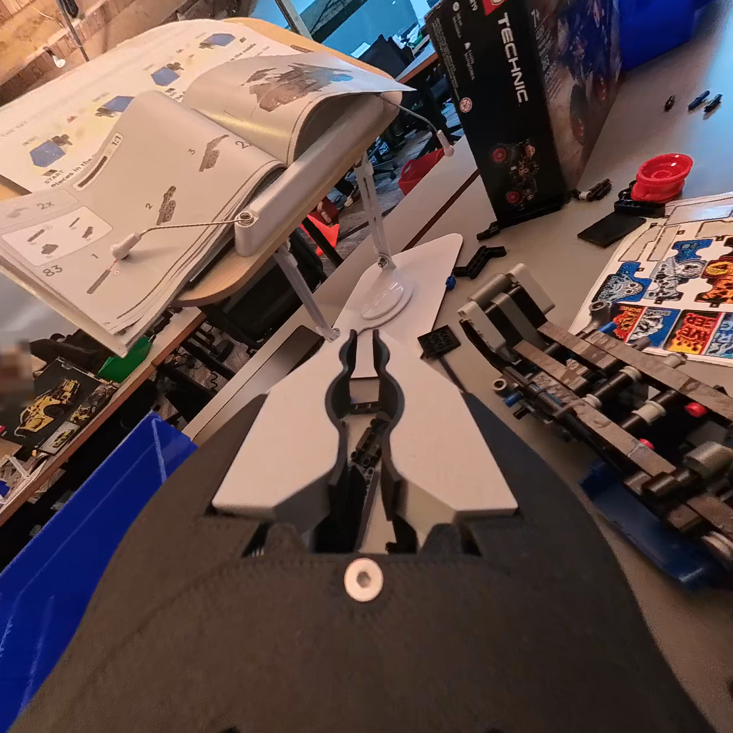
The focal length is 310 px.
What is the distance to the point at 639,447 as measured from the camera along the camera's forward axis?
116 millimetres

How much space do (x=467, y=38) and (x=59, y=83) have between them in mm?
374

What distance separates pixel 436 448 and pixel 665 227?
27.4cm

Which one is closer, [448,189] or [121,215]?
[121,215]

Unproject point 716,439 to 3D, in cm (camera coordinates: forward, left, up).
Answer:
(12.7, -14.4, -3.0)

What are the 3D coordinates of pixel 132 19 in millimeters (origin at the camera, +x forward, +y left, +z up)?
(4154, 3164, 4685)

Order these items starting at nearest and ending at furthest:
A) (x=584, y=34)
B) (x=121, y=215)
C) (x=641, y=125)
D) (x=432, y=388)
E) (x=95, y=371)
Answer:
(x=432, y=388) < (x=121, y=215) < (x=584, y=34) < (x=641, y=125) < (x=95, y=371)

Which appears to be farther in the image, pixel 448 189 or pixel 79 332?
pixel 79 332

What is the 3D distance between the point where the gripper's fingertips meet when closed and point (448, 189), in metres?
0.466

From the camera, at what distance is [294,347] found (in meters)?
0.475

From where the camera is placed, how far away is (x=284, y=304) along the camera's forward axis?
1.383 meters

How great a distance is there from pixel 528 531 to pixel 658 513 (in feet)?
0.277

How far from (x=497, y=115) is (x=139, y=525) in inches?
14.51

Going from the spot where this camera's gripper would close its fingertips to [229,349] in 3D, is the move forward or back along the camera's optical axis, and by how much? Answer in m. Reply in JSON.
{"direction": "forward", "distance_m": 2.935}

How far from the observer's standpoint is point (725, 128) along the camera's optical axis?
248 millimetres

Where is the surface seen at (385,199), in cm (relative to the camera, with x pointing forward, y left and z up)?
(319.9, -19.7, 174.2)

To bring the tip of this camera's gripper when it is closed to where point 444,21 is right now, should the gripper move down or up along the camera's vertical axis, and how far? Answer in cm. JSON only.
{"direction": "up", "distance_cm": 25.6}

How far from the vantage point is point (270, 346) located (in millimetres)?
542

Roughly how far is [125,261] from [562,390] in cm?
28.2

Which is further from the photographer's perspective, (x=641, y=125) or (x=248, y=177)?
(x=641, y=125)

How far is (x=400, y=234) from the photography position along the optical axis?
51.3cm

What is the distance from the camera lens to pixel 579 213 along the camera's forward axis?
28.7 centimetres

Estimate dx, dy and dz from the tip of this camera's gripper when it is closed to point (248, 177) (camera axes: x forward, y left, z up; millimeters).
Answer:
(70, 85, 121)

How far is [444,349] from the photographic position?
0.273 meters

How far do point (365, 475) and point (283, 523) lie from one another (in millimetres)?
184

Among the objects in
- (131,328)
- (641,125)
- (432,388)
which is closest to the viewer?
(432,388)

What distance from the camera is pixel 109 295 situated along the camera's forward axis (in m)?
0.206
